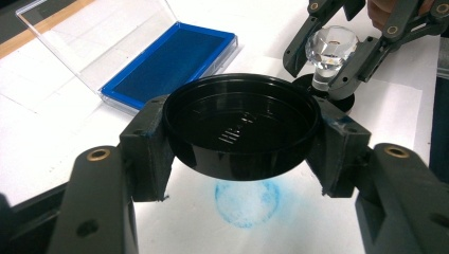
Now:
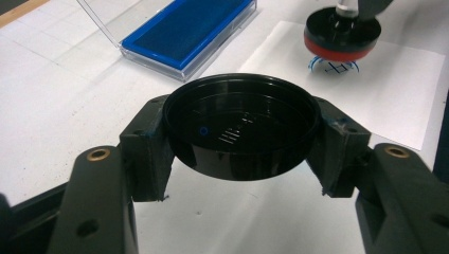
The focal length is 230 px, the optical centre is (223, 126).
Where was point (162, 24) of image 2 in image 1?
[143, 68]
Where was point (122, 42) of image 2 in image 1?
[101, 90]
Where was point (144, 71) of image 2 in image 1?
[125, 118]
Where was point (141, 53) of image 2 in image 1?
[121, 101]
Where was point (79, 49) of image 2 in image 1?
[59, 95]
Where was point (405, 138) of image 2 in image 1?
hidden
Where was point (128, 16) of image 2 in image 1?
[109, 56]
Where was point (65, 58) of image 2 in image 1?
[43, 106]
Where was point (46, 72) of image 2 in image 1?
[23, 122]
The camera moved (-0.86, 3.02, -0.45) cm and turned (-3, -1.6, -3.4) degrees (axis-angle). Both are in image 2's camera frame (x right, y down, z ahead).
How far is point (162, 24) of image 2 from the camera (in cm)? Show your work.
In image 1: (143, 68)
Lens distortion: small
Without the rotation = (143, 68) rotated by (3, 1.6, 3.4) degrees = (153, 51)
Parallax in y = 51 - 24 = 27 px
Pixels from centre = 51 - 126 = -75 px
Depth = (focal length * move down - pixels from centre * move ahead) / parallax = (230 * 3.02 - (-75) * (-0.45)) / 27 = (694.6 - 33.75) / 27 = 660.85 / 27 = 24.5 cm
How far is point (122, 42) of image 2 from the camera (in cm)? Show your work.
In image 1: (101, 90)
Lens distortion: small
Without the rotation = (101, 90) rotated by (3, 1.6, 3.4) degrees = (111, 71)
Parallax in y = 71 - 42 = 29 px
Pixels from centre = 71 - 126 = -55 px
Depth = (focal length * move down - pixels from centre * move ahead) / parallax = (230 * 3.02 - (-55) * (-0.45)) / 29 = (694.6 - 24.75) / 29 = 669.85 / 29 = 23.1 cm
